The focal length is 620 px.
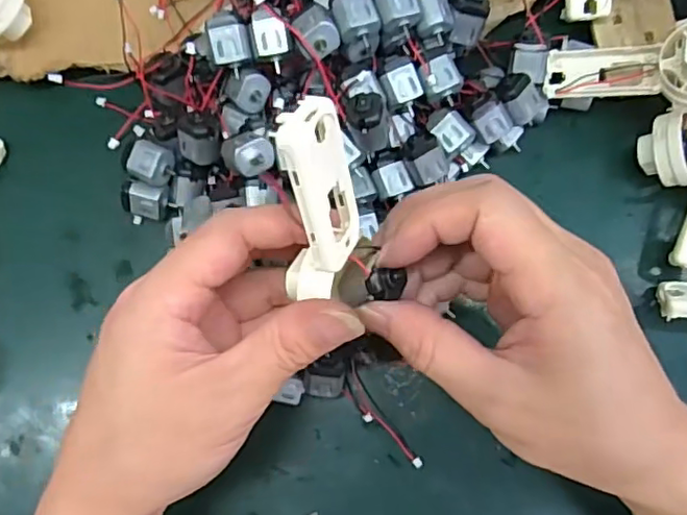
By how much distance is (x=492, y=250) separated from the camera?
0.655ft

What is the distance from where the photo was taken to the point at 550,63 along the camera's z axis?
33.4 centimetres

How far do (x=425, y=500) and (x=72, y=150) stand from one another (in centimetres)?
27.0

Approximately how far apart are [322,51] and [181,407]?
17.2 centimetres

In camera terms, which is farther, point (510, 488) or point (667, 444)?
point (510, 488)

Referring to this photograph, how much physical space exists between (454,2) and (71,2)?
0.209 m

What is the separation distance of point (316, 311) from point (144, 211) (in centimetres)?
15.9

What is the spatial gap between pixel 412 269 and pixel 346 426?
120mm

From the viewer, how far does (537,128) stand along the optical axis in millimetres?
344

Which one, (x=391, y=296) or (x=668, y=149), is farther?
(x=668, y=149)

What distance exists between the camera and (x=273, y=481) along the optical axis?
31.6 centimetres

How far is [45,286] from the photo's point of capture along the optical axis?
344 mm

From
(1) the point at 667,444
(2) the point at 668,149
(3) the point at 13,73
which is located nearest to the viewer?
(1) the point at 667,444

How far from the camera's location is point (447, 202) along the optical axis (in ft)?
0.670

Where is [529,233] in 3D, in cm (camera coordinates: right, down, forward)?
(6.0, -0.8, 19.7)

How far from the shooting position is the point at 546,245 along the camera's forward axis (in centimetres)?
19.7

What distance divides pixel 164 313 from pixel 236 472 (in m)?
0.134

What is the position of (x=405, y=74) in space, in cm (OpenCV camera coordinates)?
(3.0, -8.7, 30.1)

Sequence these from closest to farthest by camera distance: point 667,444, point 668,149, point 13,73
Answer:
point 667,444, point 668,149, point 13,73

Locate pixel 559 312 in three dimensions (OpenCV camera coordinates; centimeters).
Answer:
(7.0, 1.8, 19.4)

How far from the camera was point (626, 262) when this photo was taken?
0.339 m

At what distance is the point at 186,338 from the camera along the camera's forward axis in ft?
0.719

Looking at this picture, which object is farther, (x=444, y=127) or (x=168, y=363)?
(x=444, y=127)
